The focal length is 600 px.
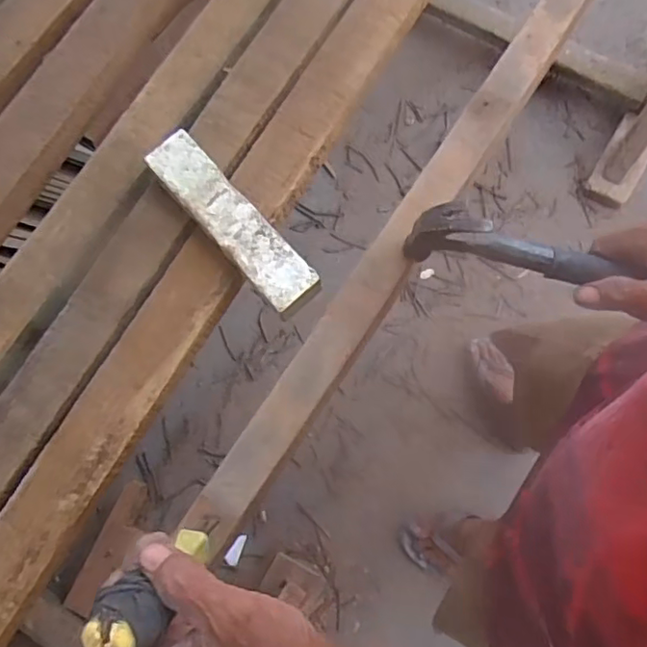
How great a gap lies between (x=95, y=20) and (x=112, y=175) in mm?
198

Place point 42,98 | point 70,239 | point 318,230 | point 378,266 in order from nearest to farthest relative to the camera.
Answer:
point 378,266 → point 70,239 → point 42,98 → point 318,230

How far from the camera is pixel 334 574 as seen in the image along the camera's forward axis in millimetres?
1191

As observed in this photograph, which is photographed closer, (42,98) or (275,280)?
(275,280)

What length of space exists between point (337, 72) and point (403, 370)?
0.792 metres

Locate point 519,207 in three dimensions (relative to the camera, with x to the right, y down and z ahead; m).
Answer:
(0.473, -0.280, 1.448)

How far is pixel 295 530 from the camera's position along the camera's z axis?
120.9 cm

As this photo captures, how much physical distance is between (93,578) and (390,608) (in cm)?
57.6

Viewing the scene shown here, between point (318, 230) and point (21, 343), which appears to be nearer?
point (21, 343)

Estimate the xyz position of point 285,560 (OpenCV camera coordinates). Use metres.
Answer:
(-0.076, 0.472, 1.193)

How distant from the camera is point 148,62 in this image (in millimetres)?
709

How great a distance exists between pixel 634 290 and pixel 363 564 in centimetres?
91.7

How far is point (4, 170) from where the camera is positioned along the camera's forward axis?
0.605 m

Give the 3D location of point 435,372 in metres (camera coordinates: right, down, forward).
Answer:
(0.242, 0.105, 1.294)

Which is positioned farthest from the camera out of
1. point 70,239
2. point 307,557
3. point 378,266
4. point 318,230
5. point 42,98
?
point 318,230

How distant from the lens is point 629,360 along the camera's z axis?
21.77 inches

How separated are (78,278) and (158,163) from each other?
5.39 inches

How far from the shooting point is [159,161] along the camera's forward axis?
0.549 m

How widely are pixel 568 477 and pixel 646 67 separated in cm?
146.2

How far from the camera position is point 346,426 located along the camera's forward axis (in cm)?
125.4

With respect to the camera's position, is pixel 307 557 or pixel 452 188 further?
pixel 307 557

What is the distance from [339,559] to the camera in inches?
47.23

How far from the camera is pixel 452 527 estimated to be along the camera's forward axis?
1.204 metres
